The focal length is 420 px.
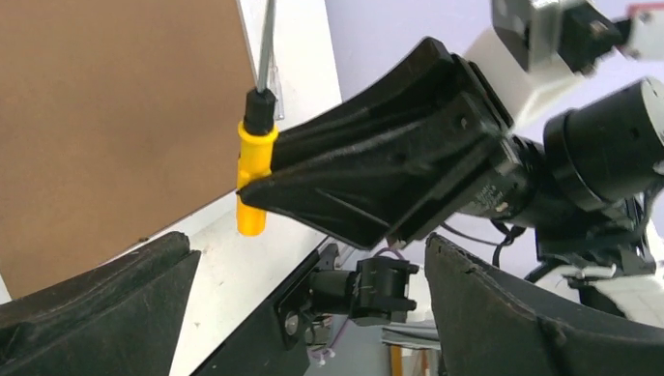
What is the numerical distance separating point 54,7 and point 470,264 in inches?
11.87

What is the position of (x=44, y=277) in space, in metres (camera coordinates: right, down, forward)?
(-0.176, 0.055, 0.248)

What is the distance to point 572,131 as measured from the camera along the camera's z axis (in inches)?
9.24

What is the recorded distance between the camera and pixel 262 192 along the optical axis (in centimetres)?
20.9

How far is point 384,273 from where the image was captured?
524 mm

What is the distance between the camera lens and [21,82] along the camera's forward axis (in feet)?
0.802

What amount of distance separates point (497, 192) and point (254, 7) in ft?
1.336

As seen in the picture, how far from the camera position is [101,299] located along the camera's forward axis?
86 millimetres

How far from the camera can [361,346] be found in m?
0.780

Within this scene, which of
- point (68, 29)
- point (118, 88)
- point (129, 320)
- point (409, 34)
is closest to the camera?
point (129, 320)

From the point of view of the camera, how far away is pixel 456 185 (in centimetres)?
21.0

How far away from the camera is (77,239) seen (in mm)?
270

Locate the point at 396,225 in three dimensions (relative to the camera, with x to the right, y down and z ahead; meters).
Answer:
(0.035, 0.020, 0.227)

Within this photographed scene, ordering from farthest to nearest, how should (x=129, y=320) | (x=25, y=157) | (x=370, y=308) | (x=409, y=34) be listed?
(x=409, y=34) → (x=370, y=308) → (x=25, y=157) → (x=129, y=320)

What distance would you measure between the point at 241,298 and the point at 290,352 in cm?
13.4

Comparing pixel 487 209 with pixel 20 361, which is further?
pixel 487 209

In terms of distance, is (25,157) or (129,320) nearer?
(129,320)

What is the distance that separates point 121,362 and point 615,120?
24.2 cm

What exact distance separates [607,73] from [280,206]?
2.112 ft

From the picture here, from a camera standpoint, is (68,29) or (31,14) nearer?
(31,14)

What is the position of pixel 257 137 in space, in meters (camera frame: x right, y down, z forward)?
(-0.034, -0.023, 0.193)

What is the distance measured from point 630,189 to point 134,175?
0.322 meters

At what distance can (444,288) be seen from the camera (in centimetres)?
12.2
